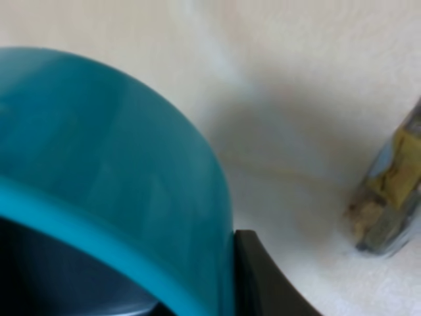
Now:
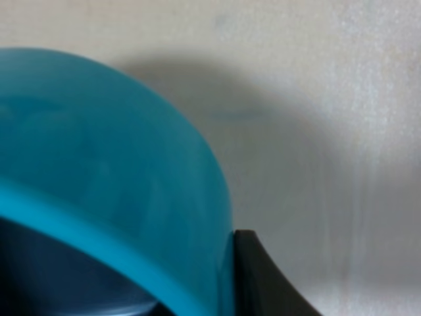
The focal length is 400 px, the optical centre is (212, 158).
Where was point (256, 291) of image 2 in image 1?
on the gripper
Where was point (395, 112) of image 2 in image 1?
out of view
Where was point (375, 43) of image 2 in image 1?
out of view
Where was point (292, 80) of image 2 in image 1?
out of view
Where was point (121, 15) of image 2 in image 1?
out of view
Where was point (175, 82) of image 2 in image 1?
out of view
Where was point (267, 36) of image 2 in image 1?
out of view
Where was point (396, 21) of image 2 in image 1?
out of view
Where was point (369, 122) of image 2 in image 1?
out of view
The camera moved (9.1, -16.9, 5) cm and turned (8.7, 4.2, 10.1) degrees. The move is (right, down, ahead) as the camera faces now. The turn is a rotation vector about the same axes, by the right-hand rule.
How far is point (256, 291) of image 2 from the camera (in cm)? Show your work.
Same point in image 1: it moves with the camera, so can't triangulate
Estimated depth ≈ 8.0 cm
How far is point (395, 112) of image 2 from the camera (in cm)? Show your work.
Same point in image 1: out of view, so can't triangulate
Estimated depth ≈ 17.4 cm
